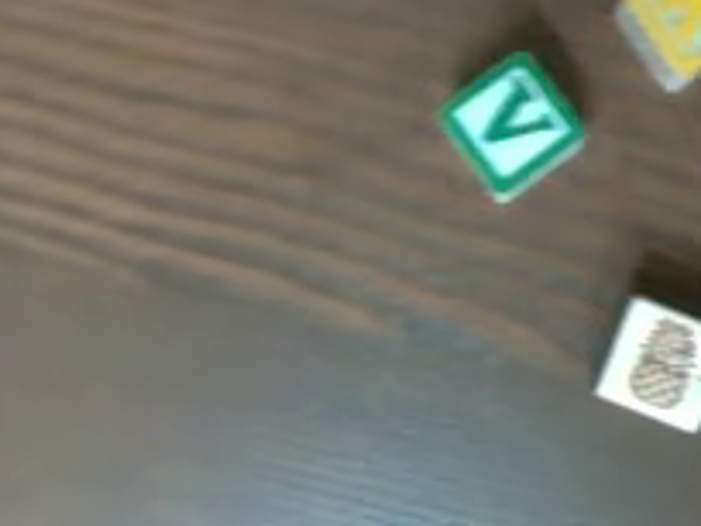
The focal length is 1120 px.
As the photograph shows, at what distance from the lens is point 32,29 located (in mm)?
358

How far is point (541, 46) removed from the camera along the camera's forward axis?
1.097 feet

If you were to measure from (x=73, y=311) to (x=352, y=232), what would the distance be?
85mm

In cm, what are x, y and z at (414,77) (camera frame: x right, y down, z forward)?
(2.0, -5.6, 34.0)

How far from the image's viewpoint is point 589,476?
0.331m

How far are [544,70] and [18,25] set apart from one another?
6.18 inches

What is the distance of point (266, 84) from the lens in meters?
0.347

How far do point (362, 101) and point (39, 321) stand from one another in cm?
11.5

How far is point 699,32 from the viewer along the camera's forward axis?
0.298 meters

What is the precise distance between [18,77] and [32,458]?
113 millimetres

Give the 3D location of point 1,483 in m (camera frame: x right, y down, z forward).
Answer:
(-0.099, 0.065, 0.358)

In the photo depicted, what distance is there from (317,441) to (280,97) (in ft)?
0.339

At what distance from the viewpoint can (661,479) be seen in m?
0.327

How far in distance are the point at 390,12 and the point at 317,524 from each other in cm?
15.5

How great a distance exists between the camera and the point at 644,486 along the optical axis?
0.328 m

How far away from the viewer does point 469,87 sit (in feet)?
1.009

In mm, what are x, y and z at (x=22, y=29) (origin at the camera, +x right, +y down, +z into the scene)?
(-94, -70, 359)

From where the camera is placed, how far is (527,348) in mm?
334
